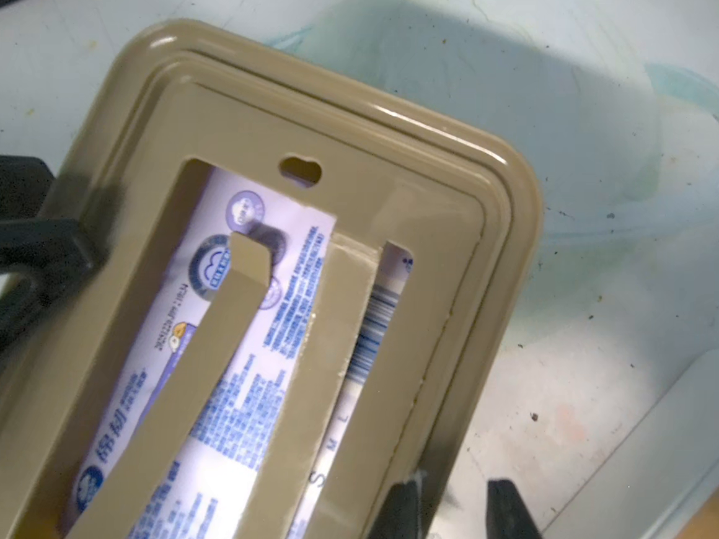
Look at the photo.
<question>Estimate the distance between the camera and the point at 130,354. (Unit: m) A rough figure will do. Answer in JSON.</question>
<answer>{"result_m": 0.15}</answer>
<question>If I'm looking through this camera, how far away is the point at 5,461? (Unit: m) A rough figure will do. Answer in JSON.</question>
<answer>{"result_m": 0.15}</answer>
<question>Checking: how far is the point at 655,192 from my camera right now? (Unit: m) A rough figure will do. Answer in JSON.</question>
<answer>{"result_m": 0.17}</answer>
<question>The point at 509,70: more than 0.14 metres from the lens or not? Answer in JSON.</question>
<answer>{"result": true}</answer>
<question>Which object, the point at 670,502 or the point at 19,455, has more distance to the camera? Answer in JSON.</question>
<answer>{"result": "point at 19,455"}</answer>
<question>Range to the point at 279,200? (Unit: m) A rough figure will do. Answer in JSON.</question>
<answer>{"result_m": 0.14}</answer>
